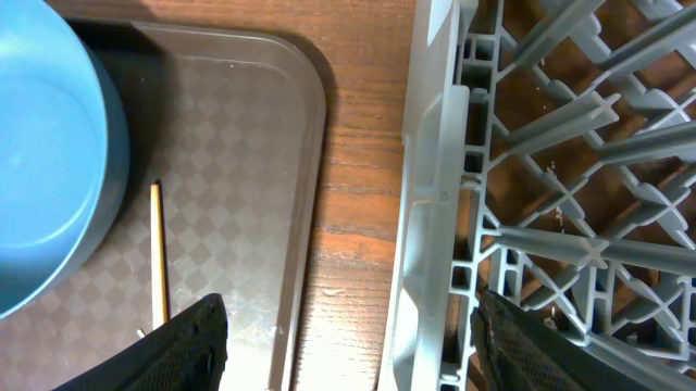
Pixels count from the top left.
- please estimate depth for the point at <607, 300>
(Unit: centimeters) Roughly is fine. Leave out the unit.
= 19
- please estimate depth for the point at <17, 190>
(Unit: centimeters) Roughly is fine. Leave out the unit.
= 24
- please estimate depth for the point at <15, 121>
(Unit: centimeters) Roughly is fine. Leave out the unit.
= 24
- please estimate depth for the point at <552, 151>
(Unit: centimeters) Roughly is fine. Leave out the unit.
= 21
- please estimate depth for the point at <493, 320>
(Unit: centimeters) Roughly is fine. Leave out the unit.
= 9
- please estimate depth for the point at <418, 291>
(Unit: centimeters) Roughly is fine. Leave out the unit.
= 13
